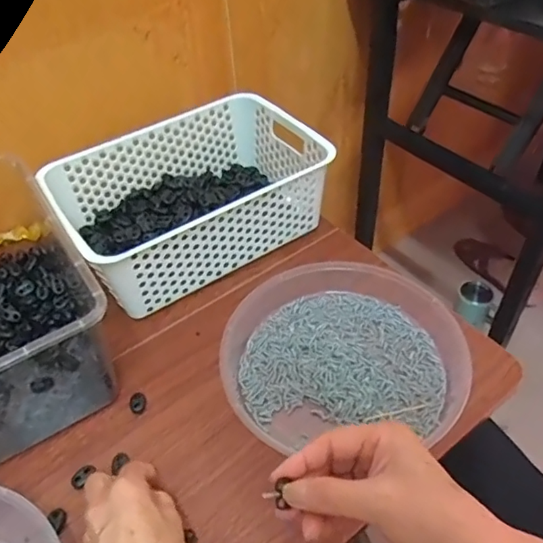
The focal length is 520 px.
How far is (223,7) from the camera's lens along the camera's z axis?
0.75 meters

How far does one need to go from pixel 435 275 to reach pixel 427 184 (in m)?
0.24

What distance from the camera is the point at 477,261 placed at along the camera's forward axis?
1.35 m

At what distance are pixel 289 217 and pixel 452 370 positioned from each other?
0.25 meters

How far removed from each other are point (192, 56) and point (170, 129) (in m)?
0.12

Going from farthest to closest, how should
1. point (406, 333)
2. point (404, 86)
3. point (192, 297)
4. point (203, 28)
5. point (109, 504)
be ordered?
point (404, 86) → point (203, 28) → point (192, 297) → point (406, 333) → point (109, 504)

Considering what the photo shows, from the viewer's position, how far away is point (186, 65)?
739 millimetres

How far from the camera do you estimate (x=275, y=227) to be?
63.0 cm

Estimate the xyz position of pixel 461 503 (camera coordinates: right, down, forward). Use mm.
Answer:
(111, 136, 306)

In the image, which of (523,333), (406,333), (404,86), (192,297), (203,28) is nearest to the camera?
(406,333)

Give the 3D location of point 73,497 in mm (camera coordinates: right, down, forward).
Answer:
(-174, 198, 458)

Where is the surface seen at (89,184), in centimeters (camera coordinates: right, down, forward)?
(-23.1, -11.1, 66.5)

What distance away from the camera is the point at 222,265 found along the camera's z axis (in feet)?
2.03

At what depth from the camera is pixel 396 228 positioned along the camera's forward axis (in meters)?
1.50

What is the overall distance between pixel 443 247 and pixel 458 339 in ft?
3.39

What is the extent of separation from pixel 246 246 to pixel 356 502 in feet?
1.20

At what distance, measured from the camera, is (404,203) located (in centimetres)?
143.7

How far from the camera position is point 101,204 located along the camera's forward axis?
68.3 cm

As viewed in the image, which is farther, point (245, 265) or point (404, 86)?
point (404, 86)

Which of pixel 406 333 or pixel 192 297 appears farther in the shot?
pixel 192 297

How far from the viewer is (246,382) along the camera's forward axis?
526mm

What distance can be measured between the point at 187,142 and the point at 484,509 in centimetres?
56.7

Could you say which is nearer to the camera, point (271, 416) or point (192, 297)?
point (271, 416)
